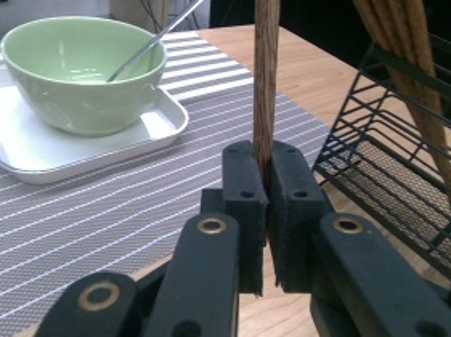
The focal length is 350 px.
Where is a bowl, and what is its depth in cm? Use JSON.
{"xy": [63, 52], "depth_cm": 31.0}
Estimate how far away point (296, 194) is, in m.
0.080
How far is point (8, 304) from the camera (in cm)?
18.1
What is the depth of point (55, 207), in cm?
23.2
